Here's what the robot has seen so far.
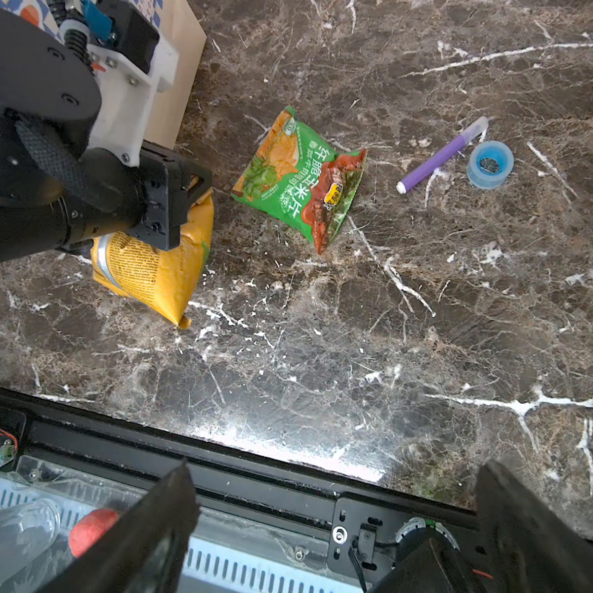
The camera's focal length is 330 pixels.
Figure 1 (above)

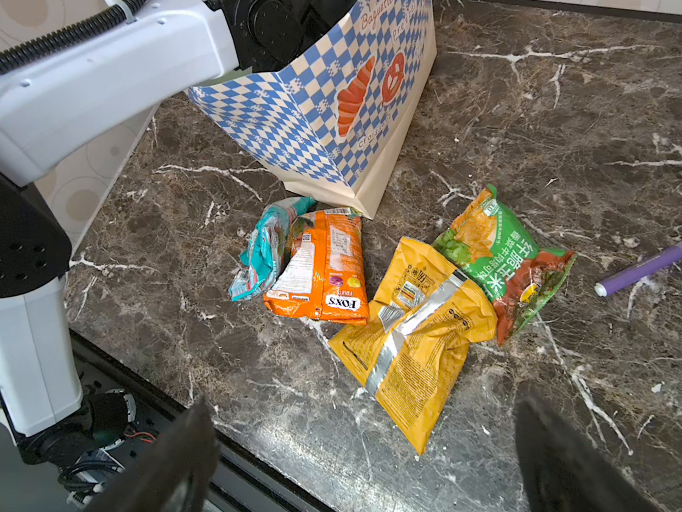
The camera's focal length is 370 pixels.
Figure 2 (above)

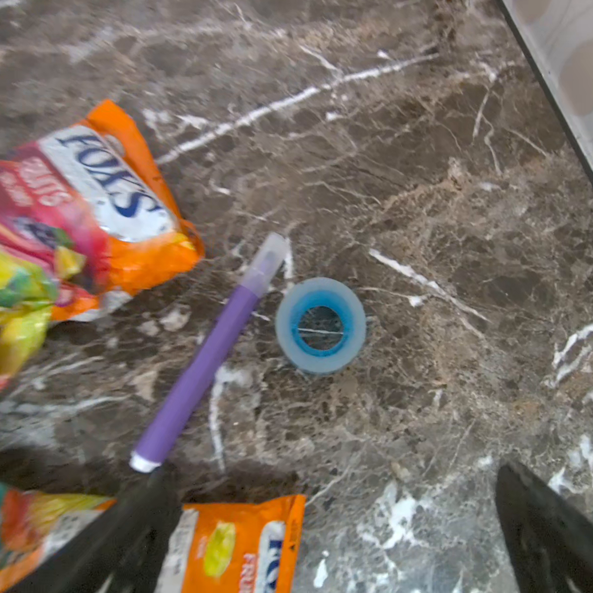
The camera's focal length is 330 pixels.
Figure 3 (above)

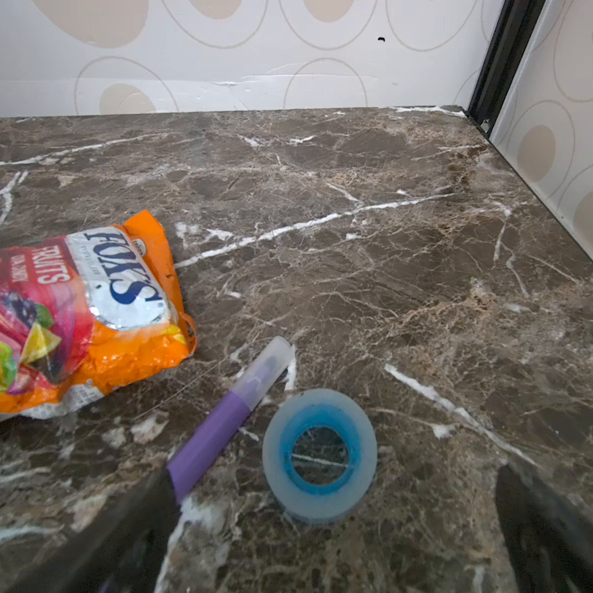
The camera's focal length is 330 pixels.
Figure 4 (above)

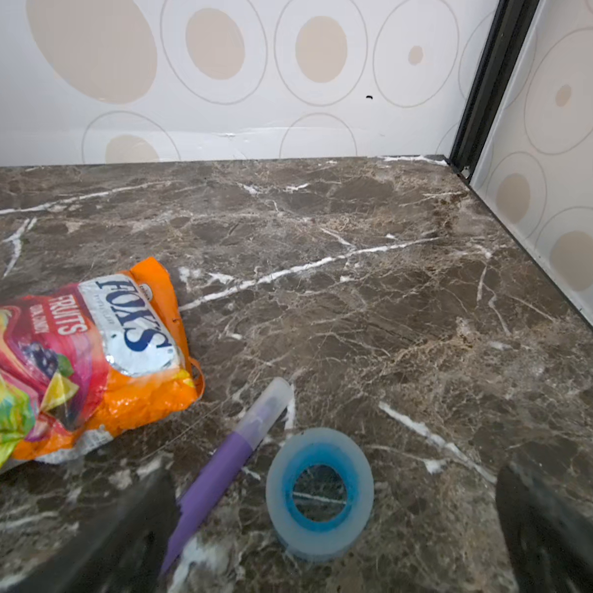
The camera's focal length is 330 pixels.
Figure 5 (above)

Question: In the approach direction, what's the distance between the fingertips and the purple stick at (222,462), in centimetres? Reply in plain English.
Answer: About 4.8 centimetres.

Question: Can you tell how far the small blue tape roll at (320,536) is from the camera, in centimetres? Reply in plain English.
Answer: Depth: 14.0 centimetres.

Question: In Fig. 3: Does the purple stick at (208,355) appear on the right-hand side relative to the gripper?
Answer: no

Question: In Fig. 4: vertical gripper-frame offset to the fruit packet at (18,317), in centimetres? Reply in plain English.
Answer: Estimate: 2.0 centimetres up.

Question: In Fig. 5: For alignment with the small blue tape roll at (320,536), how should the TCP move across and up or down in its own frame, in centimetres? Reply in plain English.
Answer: Go 0.8 centimetres to the left and 6.0 centimetres down.

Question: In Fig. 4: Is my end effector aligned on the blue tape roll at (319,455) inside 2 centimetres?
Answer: no

